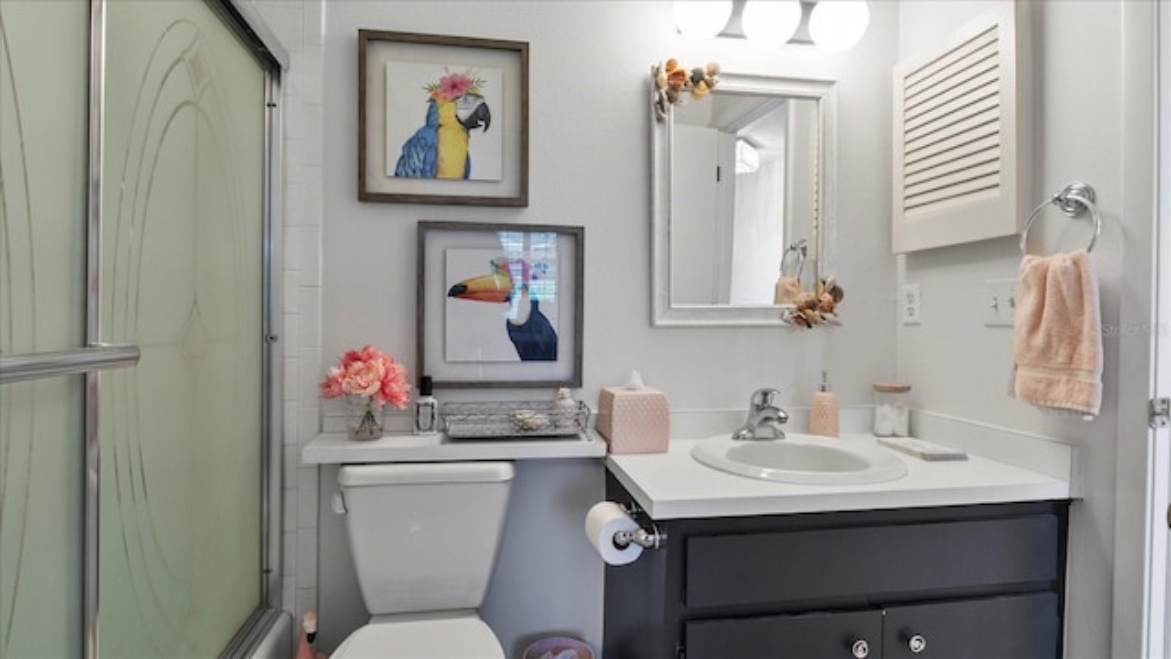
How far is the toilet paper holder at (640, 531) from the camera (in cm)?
124.8
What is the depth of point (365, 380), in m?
1.475
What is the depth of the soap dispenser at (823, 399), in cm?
174.9
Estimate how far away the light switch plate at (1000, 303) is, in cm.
149.1
